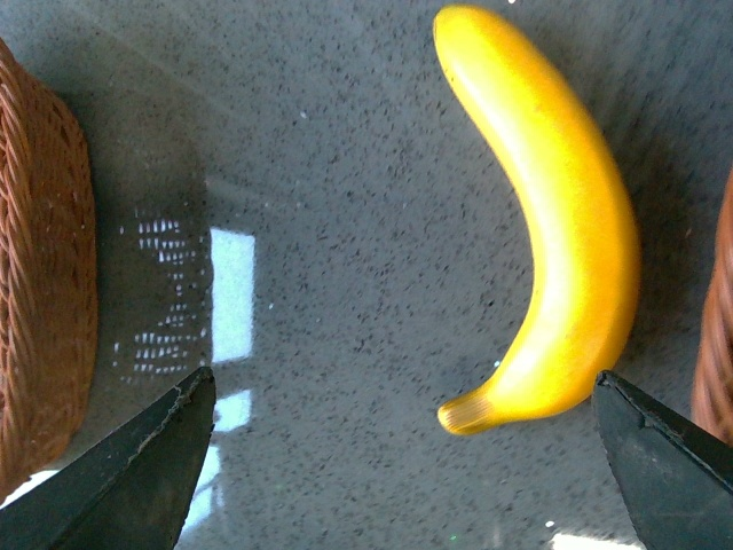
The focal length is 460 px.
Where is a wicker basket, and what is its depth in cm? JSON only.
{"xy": [47, 201], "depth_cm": 24.8}
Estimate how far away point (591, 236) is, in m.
0.17
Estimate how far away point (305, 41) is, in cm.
25.6
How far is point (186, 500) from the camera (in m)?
0.09
